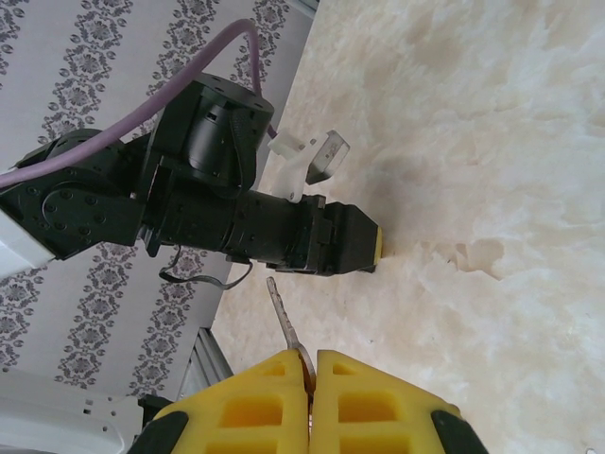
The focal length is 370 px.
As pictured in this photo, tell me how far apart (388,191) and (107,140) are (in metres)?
0.261

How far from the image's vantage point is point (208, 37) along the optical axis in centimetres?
71.4

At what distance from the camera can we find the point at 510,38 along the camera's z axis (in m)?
0.297

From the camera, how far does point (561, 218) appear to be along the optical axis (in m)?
0.226

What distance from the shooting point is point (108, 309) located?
0.713 metres

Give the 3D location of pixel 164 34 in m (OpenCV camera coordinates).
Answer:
(-0.255, -0.363, 0.681)

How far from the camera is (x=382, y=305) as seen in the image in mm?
340

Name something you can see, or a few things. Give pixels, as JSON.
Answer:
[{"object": "key", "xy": [282, 317]}]

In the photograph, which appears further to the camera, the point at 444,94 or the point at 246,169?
the point at 444,94

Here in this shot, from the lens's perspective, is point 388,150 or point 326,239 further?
point 388,150

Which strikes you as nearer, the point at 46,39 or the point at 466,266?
the point at 466,266

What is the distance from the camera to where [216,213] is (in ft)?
0.857

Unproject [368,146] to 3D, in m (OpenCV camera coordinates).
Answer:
(0.076, -0.099, 0.433)

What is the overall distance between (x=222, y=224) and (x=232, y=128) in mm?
71

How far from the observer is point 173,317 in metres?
0.769

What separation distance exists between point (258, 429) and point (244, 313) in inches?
22.36

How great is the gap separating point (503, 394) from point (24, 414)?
408 millimetres

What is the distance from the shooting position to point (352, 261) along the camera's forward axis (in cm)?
31.2
